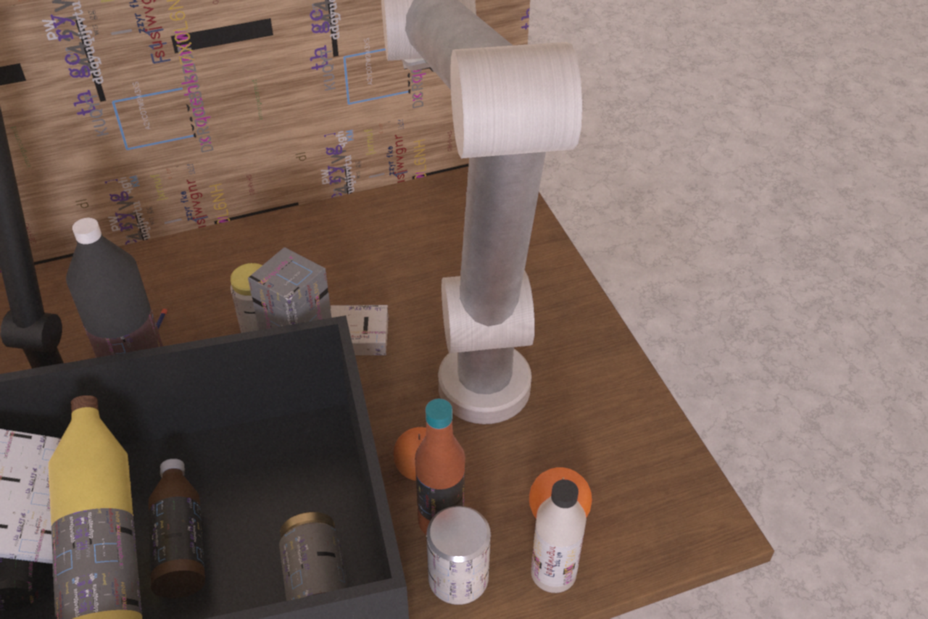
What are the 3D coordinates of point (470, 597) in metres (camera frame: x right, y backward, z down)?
(0.007, -1.201, 0.347)

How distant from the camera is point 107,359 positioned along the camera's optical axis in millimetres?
1256

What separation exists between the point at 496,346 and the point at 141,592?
21.08 inches

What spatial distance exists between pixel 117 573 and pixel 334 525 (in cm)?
26.7

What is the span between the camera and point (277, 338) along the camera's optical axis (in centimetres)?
129.2

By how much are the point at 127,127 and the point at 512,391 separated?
701mm

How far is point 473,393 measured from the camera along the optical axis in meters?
1.394

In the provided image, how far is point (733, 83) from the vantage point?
3.625 metres

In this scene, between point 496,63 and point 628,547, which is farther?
point 628,547

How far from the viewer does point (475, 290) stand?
1.211 m

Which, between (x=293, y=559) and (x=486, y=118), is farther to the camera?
(x=293, y=559)

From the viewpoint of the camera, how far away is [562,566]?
117.8cm

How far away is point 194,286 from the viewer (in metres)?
1.584

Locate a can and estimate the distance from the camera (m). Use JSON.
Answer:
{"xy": [458, 554], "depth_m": 1.135}

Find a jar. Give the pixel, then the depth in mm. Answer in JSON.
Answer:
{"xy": [311, 556], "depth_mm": 1171}

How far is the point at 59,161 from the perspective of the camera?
150.2cm

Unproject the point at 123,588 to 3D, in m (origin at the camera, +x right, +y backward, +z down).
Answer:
(-0.368, -1.080, 0.302)

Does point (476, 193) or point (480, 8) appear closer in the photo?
point (476, 193)

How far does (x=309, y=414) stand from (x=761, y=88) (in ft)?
8.918
